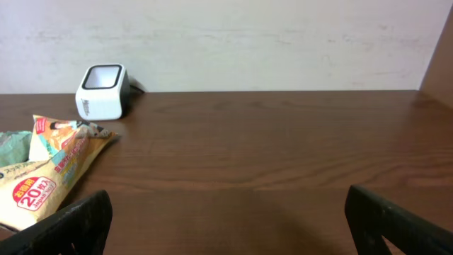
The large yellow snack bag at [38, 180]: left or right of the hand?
left
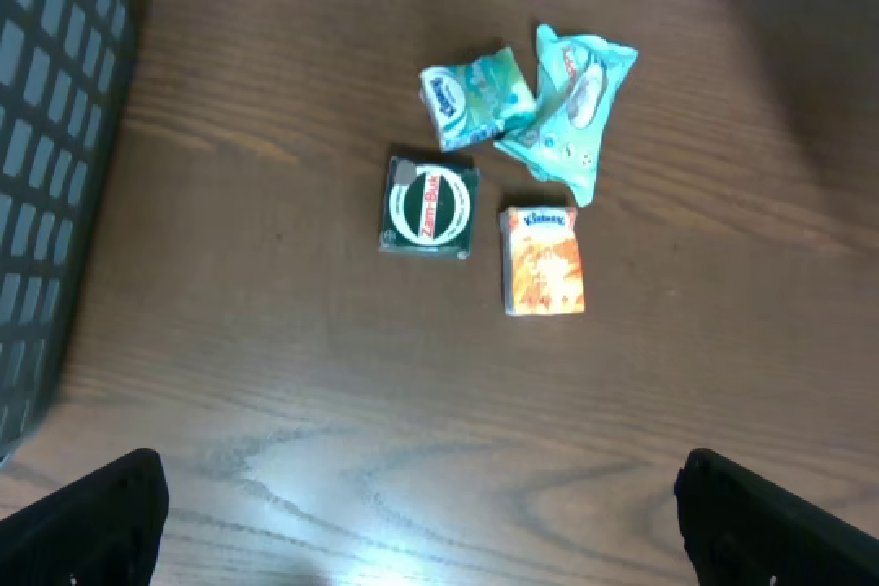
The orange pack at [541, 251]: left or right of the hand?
right
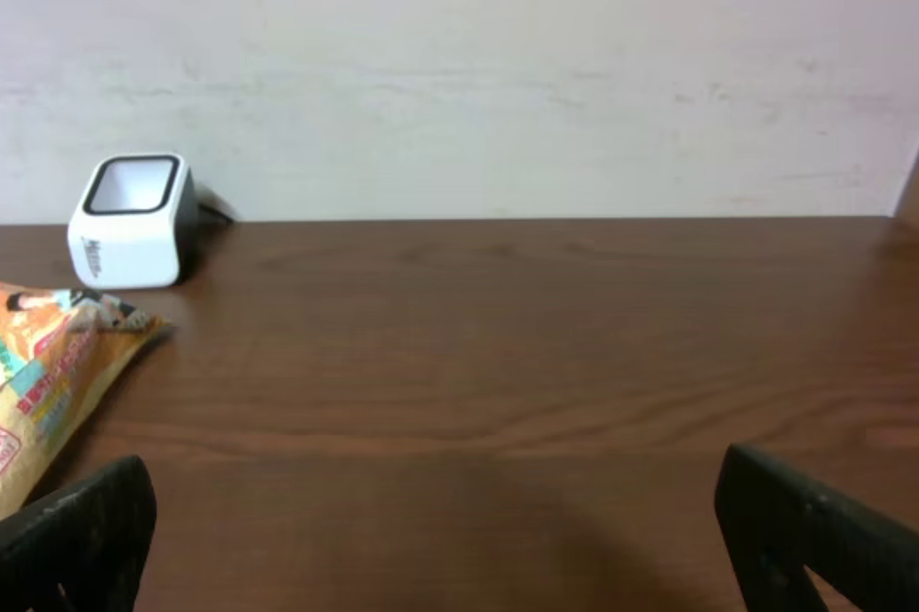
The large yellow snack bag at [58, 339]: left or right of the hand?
left
